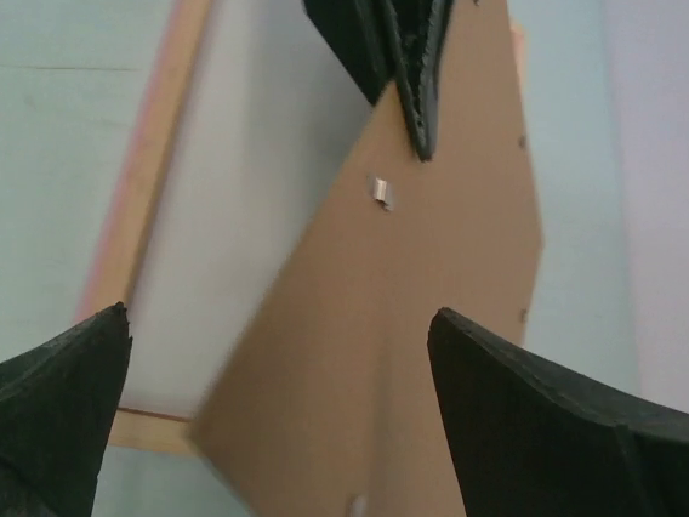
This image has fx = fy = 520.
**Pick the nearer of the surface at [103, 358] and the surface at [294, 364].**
The surface at [103, 358].

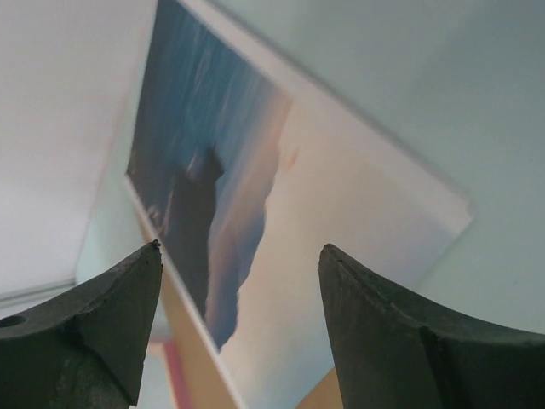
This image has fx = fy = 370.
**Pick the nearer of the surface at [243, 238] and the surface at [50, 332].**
The surface at [50, 332].

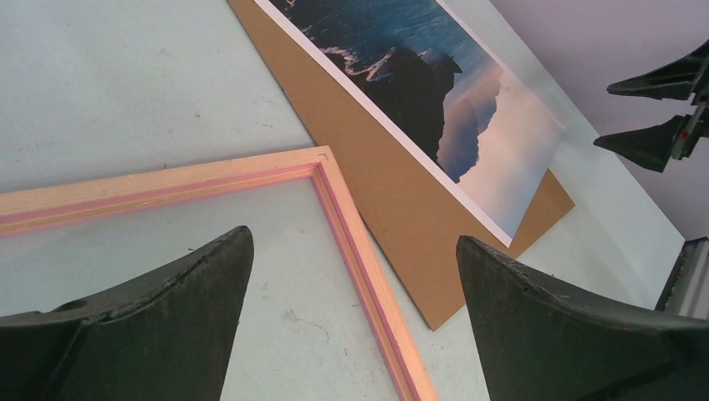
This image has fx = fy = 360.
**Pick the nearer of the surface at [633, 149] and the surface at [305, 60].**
The surface at [305, 60].

